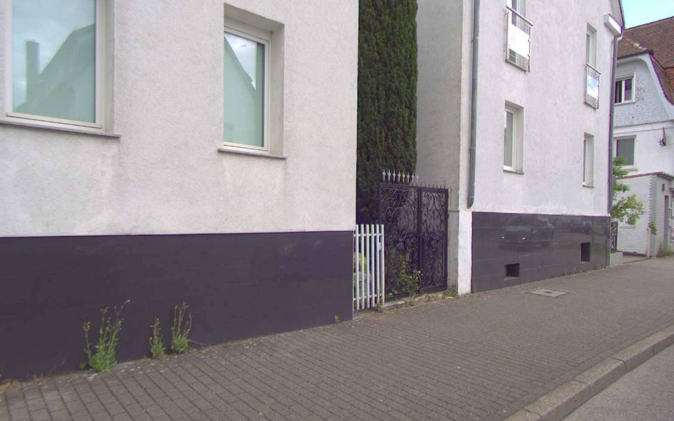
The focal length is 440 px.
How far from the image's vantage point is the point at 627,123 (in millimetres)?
21468

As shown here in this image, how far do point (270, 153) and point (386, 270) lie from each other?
275cm

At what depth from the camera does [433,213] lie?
8215mm

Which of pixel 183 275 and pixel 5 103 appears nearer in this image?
pixel 5 103

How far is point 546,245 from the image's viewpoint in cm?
1025

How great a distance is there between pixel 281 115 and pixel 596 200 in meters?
11.1

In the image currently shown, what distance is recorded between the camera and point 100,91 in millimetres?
3995

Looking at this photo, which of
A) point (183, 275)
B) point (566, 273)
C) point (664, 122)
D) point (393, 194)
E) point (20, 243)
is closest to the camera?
point (20, 243)

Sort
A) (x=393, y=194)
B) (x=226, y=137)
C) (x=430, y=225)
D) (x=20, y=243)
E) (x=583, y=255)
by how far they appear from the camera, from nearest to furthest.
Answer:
(x=20, y=243) → (x=226, y=137) → (x=393, y=194) → (x=430, y=225) → (x=583, y=255)

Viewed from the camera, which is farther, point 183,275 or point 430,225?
point 430,225

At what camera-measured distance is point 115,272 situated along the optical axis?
378cm

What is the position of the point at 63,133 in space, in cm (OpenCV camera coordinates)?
(-225, -61, 357)

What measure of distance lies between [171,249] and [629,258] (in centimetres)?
1783

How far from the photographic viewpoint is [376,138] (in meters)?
7.15

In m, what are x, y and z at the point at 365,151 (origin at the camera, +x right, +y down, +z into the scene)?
(0.47, -0.94, 7.21)

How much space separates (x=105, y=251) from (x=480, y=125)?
22.2 ft

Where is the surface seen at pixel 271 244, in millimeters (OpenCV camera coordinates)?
(-738, 370, 4922)

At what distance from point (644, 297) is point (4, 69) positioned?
10027 millimetres

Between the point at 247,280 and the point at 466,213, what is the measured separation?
466 centimetres

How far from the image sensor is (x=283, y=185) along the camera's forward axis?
16.6ft

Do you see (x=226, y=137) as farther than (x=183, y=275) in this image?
Yes

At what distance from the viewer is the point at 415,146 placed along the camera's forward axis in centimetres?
737

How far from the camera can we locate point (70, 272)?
357cm
